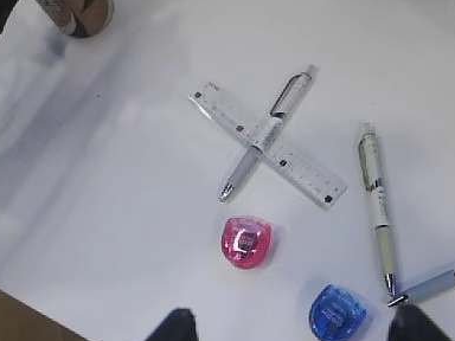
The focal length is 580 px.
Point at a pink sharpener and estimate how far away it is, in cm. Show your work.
Location: (247, 238)
Opposite edges: (246, 217), (246, 268)
Span in pixels = 268 - 217 = 51 px
True span ≈ 4.2 cm
Depth = focal length * true span / span in pixels = 580 * 4.2 / 51 = 47.8 cm
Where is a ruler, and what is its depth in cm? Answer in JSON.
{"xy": [290, 163], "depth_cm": 49.7}
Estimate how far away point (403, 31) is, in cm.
53.1
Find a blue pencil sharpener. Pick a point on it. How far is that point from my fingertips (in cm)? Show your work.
Where the fingertips would meet: pixel (289, 322), depth ≈ 12.1 cm
Blue pencil sharpener: pixel (335, 317), depth ≈ 42.9 cm
Ahead = object depth - fingertip depth = 42.9 - 12.1 = 30.8 cm
Right of the fingertips ≈ 3.1 cm
Down from the fingertips ≈ 6.1 cm
Distance = sqrt(ahead^2 + right^2 + down^2) = sqrt(30.8^2 + 3.1^2 + 6.1^2) = 31.6 cm
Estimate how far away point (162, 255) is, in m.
0.489
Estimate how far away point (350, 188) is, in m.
0.485
